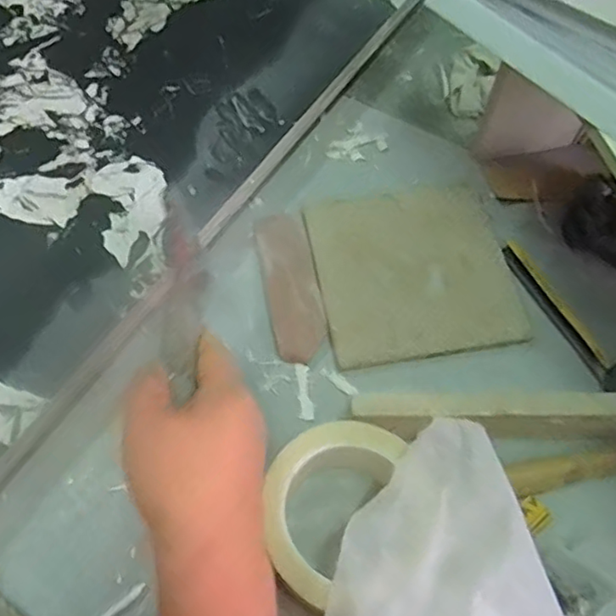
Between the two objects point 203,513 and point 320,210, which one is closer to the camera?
point 203,513

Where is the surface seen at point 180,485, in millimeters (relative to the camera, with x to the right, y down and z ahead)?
(-59, 82, 276)

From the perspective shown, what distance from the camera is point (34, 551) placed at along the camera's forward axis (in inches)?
15.00

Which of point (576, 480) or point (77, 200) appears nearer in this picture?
point (576, 480)

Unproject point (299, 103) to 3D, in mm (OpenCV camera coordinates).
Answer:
(-7, -177, 518)

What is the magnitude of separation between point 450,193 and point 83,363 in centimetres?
32.3

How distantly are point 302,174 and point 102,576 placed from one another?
0.347 metres

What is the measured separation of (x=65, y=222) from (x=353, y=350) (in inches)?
9.38

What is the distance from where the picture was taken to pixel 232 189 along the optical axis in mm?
470

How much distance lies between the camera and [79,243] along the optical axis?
44.7 cm

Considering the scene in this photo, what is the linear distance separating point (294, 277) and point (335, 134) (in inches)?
6.41

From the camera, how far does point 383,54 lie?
1.980ft

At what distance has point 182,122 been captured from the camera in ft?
1.662

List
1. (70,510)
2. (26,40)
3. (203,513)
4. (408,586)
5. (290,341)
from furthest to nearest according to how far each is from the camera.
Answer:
(26,40) > (290,341) > (70,510) > (408,586) > (203,513)

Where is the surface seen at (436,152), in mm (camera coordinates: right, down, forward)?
(115, -140, 538)

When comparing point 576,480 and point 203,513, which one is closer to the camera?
point 203,513

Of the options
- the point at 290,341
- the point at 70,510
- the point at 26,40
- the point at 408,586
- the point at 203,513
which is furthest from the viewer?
the point at 26,40

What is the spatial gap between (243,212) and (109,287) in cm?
13.3

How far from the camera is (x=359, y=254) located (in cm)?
47.8

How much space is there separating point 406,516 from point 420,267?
8.32 inches

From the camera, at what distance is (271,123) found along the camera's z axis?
1.677ft

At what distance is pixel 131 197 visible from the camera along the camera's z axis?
0.467 meters

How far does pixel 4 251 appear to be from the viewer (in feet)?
1.452
